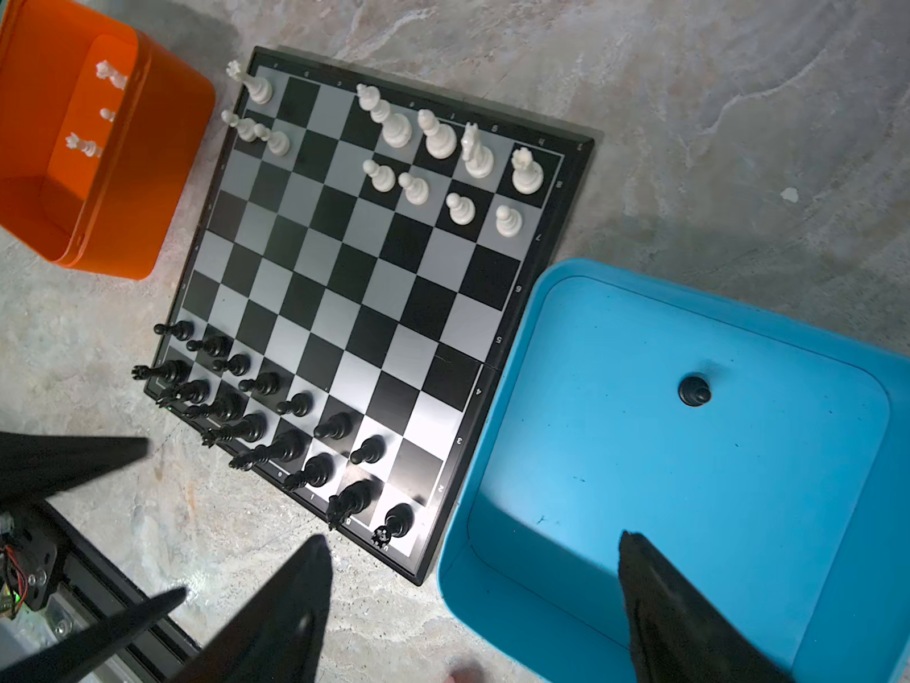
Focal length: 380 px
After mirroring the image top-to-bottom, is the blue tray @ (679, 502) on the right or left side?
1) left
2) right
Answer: 2
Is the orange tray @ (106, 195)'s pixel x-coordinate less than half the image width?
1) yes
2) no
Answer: 1
